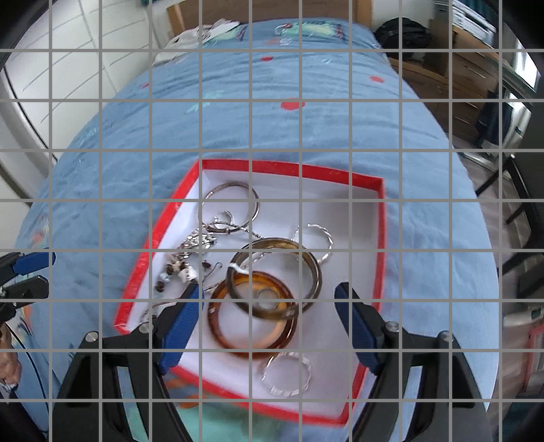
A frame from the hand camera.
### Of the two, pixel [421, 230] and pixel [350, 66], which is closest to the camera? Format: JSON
{"value": "pixel [421, 230]"}

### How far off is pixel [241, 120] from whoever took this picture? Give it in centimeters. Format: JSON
{"value_cm": 31.2}

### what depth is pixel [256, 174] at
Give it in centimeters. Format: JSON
{"value_cm": 21.9}

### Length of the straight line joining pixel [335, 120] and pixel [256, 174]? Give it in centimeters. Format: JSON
{"value_cm": 17.4}

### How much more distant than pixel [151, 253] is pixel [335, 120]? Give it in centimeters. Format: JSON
{"value_cm": 10.1}

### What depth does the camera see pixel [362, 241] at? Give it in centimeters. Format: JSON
{"value_cm": 17.9}

